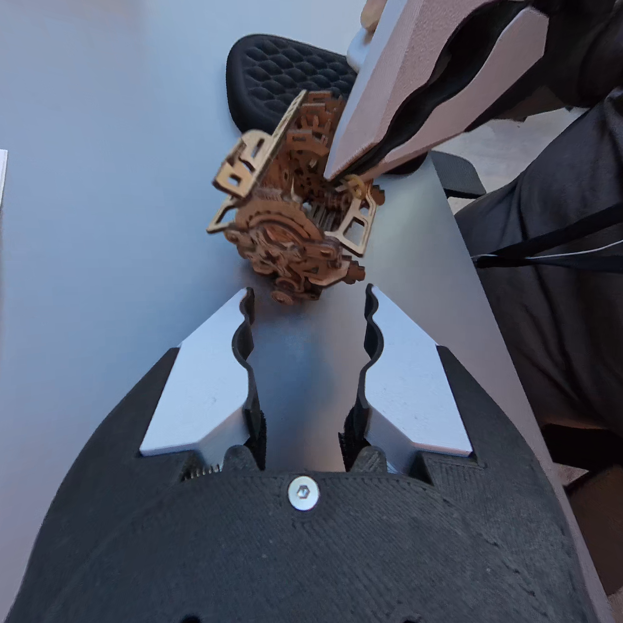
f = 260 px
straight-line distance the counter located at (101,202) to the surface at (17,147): 0.05 metres.
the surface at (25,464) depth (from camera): 0.10 metres.
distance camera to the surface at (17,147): 0.15 metres.
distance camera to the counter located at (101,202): 0.15 metres.
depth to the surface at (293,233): 0.11 metres.
